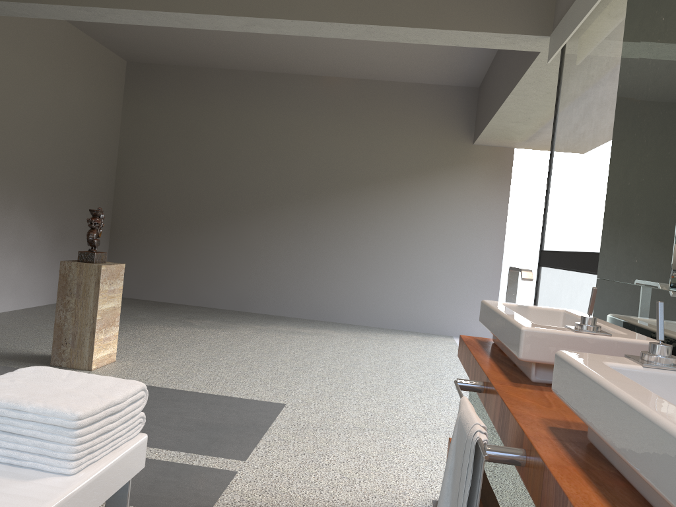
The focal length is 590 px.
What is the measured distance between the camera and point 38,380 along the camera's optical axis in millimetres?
1360

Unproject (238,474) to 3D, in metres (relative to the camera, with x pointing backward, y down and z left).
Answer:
(-2.46, 0.95, 0.42)

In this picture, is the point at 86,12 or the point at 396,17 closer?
the point at 396,17

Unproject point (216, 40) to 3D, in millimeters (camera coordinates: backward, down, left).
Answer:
(-6253, -2212, 1294)

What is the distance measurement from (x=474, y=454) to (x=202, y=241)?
6.47 meters

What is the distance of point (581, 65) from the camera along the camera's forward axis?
22.8 feet

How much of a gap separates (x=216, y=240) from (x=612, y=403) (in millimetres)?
6799

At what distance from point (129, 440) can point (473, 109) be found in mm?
6376

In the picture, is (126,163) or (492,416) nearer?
(492,416)

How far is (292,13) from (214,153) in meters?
4.04

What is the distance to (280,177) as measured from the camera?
726 centimetres

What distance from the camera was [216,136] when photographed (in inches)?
289

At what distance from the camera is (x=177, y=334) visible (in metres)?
5.39

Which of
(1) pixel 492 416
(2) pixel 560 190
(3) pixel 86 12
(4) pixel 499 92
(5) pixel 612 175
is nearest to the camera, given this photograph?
(1) pixel 492 416

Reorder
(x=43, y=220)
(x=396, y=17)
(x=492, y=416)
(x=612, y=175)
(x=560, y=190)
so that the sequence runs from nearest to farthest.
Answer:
(x=492, y=416) < (x=612, y=175) < (x=396, y=17) < (x=560, y=190) < (x=43, y=220)

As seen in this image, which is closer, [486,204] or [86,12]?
[86,12]

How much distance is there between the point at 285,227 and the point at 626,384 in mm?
6492

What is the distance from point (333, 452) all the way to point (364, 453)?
150mm

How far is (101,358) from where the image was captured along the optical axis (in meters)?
3.95

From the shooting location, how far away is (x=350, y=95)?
7166 mm

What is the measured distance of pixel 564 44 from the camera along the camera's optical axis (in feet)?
10.0

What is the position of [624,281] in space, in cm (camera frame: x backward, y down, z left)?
(-185, 11, -90)

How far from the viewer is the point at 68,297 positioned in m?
3.85
